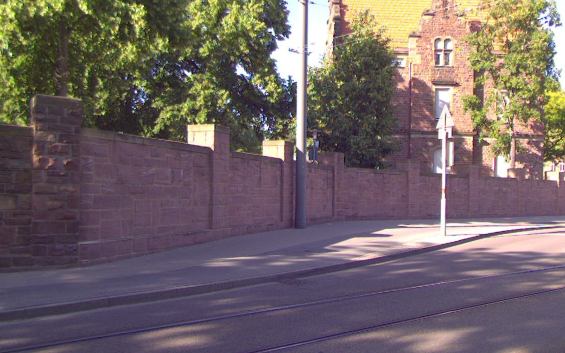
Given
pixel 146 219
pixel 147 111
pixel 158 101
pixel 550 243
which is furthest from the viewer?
pixel 147 111

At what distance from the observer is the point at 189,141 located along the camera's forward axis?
1230 cm

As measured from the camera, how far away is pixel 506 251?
41.6 ft

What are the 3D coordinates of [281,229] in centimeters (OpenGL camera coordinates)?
(-2, -145, -1517)

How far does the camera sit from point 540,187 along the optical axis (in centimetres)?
3203

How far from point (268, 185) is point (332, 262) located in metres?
6.02

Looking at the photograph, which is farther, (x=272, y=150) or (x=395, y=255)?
(x=272, y=150)

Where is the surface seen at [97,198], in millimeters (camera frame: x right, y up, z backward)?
(-3291, -371, -9686)

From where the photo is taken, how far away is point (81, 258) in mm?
9266

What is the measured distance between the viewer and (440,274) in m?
9.49

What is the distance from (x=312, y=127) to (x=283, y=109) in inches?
397

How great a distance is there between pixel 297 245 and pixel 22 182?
568 centimetres

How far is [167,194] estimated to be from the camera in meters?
11.6

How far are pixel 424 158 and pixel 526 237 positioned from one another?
27347 mm

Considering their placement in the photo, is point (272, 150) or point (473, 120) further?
point (473, 120)

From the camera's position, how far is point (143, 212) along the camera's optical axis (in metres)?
10.8

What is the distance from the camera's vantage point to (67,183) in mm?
9187

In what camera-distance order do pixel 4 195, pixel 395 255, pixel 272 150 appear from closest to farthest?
pixel 4 195, pixel 395 255, pixel 272 150

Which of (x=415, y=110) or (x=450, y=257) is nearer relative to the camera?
(x=450, y=257)

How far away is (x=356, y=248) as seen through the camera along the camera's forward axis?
12.0 meters

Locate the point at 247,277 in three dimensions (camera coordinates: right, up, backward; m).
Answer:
(-0.57, -1.58, -8.69)

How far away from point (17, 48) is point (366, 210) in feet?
46.7

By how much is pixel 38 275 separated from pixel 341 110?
65.4 feet
